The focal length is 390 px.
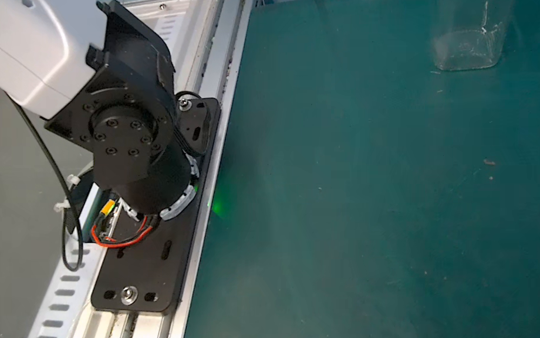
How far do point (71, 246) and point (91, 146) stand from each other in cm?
14.2

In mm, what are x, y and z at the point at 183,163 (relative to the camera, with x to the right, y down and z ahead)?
(-72, -5, 326)

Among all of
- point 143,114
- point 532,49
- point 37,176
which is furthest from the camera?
point 37,176

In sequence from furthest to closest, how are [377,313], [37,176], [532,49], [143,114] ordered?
[37,176], [532,49], [377,313], [143,114]

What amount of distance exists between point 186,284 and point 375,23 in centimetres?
32.0

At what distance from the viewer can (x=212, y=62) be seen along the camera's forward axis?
0.456 meters

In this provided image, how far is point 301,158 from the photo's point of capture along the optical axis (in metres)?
0.357

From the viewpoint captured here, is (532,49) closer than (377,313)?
No

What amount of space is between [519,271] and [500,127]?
11.6 centimetres

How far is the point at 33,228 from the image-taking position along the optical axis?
37.6cm

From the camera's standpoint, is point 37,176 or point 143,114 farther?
point 37,176

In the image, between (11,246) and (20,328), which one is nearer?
(20,328)

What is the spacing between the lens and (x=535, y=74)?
1.153 ft

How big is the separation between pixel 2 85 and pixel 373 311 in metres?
0.261

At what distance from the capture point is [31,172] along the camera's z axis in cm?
42.1

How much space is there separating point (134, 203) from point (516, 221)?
283mm

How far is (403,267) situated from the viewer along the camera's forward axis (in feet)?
0.934

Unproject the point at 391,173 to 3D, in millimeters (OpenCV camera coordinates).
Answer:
(100, 2, 328)

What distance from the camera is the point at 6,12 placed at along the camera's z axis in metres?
0.189

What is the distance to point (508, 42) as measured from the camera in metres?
0.379

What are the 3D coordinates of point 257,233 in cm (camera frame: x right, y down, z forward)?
(-1.0, 4.8, 32.4)

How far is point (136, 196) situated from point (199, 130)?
0.106 meters

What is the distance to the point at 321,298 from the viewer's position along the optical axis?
0.285 meters
